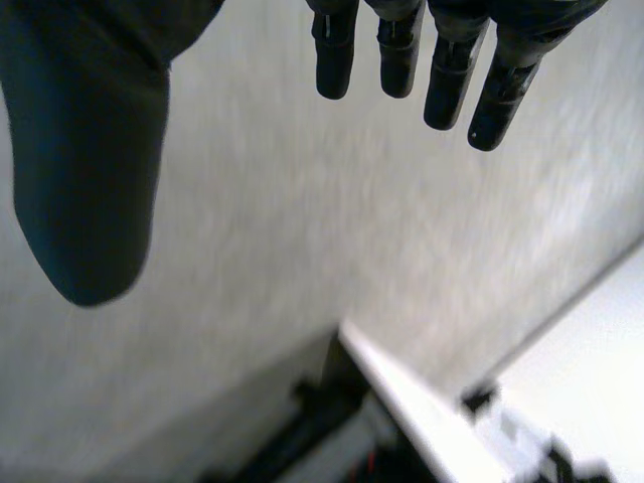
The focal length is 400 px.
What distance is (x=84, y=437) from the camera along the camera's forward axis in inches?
40.76

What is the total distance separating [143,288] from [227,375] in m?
0.43

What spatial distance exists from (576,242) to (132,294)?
5.339 ft

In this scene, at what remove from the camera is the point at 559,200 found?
136.7cm

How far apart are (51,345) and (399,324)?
3.327ft

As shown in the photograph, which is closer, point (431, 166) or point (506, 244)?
point (431, 166)

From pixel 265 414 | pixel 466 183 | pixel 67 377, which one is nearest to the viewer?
pixel 67 377

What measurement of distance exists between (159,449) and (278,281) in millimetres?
686

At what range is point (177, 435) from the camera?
3.953ft

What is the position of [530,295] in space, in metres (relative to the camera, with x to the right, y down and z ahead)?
(0.909, 0.245, 1.689)

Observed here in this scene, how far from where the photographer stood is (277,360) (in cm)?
120.8

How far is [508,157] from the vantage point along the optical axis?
3.691 feet

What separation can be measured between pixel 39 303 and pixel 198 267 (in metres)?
0.31

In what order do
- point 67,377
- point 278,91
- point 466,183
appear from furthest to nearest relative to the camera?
point 466,183, point 67,377, point 278,91

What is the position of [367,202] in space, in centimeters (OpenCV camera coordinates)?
(12.3, -8.9, 99.8)

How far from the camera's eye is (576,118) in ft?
3.77

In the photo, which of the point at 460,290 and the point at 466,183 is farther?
the point at 460,290

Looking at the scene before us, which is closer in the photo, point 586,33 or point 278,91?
point 278,91

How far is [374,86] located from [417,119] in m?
0.15

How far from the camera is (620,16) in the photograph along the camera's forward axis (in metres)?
1.00

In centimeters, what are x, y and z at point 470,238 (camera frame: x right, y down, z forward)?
(48.7, 0.2, 127.0)

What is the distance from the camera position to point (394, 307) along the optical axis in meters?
1.31

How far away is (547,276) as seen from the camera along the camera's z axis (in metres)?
1.66
